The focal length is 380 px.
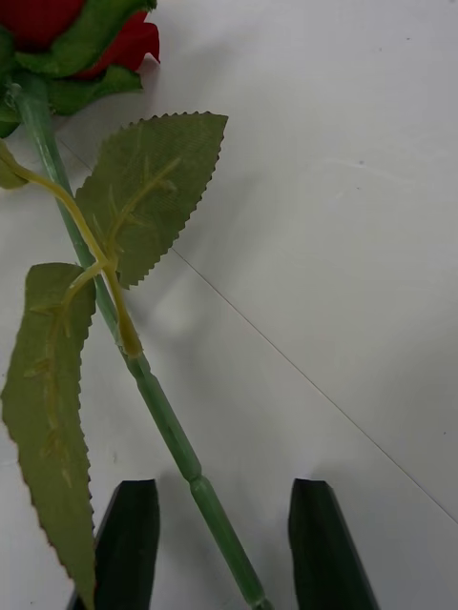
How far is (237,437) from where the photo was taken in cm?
11.6

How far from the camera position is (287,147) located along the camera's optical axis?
0.448 ft

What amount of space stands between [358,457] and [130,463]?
0.231ft

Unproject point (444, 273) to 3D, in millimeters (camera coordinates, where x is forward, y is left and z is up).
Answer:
(128, -75, 11)

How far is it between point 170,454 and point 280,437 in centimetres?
3.4

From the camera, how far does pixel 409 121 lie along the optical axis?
14.0cm

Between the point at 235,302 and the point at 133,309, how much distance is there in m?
0.034

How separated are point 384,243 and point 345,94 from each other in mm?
61

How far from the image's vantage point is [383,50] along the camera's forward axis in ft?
0.479

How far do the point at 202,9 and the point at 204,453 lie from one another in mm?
168

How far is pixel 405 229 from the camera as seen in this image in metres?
0.131

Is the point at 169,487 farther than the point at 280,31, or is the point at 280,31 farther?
the point at 280,31

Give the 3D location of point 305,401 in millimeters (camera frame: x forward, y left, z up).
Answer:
(119, -25, -31)

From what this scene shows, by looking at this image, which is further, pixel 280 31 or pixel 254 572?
pixel 280 31

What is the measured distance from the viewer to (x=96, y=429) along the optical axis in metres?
0.116

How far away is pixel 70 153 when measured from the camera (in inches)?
5.27

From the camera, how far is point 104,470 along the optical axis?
0.372ft

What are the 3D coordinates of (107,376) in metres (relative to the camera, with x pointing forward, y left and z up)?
(0.119, 0.038, -0.023)

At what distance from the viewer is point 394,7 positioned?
150mm

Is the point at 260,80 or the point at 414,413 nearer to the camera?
the point at 414,413
